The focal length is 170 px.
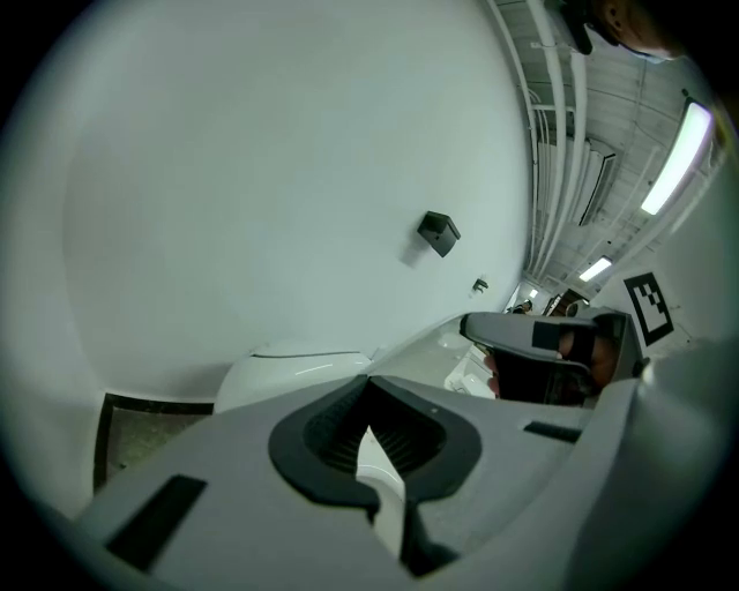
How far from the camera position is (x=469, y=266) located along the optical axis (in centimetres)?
118.5

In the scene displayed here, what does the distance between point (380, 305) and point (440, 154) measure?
0.69 metres

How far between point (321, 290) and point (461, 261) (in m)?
0.94

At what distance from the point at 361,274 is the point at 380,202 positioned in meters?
0.26

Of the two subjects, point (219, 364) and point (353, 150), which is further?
point (219, 364)

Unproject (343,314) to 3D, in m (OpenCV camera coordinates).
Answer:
(-0.098, 0.085, 0.675)

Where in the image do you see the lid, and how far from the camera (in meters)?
[288,372], 0.263 meters

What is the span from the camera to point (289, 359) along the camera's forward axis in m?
0.28

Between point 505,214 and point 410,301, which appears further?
point 505,214

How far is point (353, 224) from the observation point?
513 millimetres

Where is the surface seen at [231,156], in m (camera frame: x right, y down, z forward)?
(-0.290, -0.290, 0.254)

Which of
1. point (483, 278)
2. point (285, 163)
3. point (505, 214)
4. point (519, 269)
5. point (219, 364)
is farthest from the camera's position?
point (519, 269)

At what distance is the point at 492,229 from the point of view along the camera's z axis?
1162mm

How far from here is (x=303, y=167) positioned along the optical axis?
355 mm

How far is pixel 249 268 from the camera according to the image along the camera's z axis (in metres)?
0.40

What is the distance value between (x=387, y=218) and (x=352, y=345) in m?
0.58

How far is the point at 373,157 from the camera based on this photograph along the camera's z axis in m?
0.43

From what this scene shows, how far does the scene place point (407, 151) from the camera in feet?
1.56
